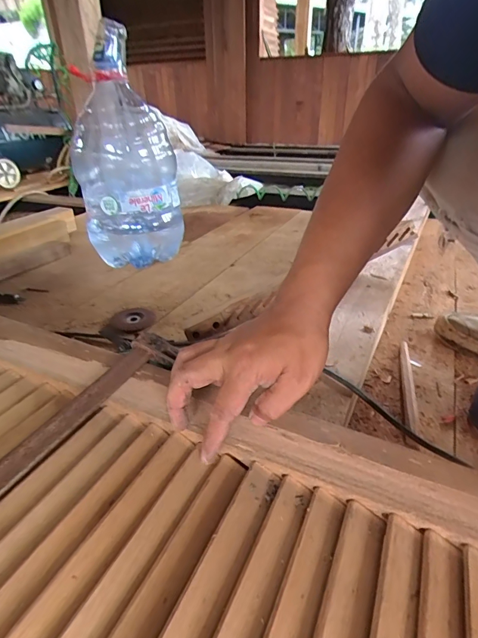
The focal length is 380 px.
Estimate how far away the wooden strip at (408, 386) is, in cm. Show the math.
Edge pixels: (403, 341), (413, 431)
Physical size: about 13.9 cm
Size in the image = sqrt((413 - 403)^2 + (431 - 341)^2) = 91 px
Distance = focal length * physical size / size in the image = 380 * 13.9 / 91 = 58.0 cm
